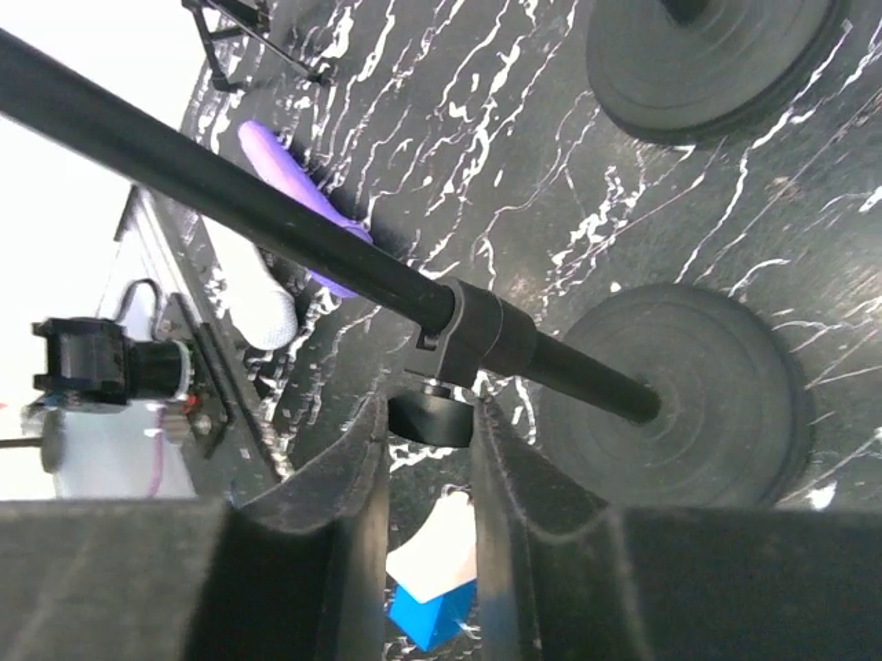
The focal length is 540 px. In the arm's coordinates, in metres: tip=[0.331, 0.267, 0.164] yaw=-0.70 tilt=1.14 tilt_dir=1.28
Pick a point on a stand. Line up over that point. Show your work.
Stand: at (681, 69)
Going straight down, the gripper lands at: (642, 406)
Offset right in the picture ≈ 0.034 m
Offset up in the picture ≈ 0.149 m
Picture right, in the arm's axes = (cos(yaw), sin(yaw)) = (cos(-0.70), sin(-0.70)) = (0.765, -0.644)
Picture up, in the arm's axes = (-sin(yaw), cos(yaw)) = (0.644, 0.765)
Move = offset right · picture right + offset up · picture up = 0.034 · (0.765, -0.644) + 0.149 · (0.644, 0.765) = (0.122, 0.092) m
Target = tip + move = (0.331, 0.267) + (0.122, 0.092) = (0.453, 0.359) m
Length of the move = √(0.122² + 0.092²) = 0.153 m
Lined up to begin with (within 0.02 m)? 0.153 ≥ 0.02, so no
